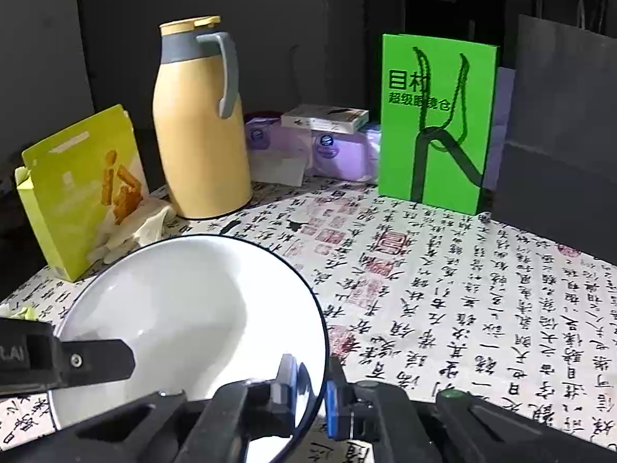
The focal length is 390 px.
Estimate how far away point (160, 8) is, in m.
2.416
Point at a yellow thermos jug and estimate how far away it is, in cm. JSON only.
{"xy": [197, 112], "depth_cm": 53.3}
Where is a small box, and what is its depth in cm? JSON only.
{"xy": [317, 117], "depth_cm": 66.5}
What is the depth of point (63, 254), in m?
0.486
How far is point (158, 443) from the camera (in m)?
0.068
